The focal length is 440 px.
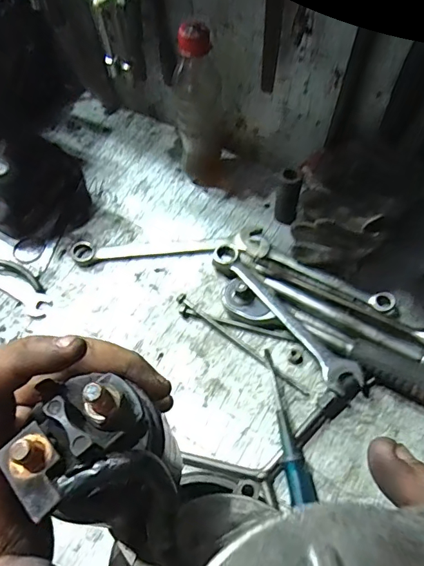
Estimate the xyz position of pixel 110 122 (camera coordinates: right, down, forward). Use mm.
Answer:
(-148, -234, 649)

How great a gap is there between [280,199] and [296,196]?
19 mm

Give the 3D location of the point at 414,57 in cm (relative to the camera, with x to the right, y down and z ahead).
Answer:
(16.5, -18.4, 36.2)

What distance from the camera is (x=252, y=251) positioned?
510 mm

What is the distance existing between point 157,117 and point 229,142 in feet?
0.400

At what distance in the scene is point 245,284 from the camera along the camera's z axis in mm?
458

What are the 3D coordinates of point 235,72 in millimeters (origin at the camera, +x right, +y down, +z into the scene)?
(26, -235, 496)

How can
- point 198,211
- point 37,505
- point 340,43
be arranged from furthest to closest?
point 198,211 → point 340,43 → point 37,505

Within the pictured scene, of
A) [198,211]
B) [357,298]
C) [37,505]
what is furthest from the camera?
[198,211]

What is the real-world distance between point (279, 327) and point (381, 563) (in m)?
0.371

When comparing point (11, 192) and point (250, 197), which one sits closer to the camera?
point (11, 192)

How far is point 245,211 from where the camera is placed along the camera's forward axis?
55.3 cm

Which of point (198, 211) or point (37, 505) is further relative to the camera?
point (198, 211)

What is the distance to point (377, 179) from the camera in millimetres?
454

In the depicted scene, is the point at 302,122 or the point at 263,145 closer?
the point at 302,122

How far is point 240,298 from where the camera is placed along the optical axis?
468 millimetres

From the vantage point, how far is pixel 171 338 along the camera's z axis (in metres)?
0.472

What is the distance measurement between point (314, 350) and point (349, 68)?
26.2 centimetres

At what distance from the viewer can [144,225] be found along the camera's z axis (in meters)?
0.550

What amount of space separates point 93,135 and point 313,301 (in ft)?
1.307

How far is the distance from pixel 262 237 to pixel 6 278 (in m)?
0.302

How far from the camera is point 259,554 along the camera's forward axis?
0.088 m

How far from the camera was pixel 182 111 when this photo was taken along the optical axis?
0.487 m
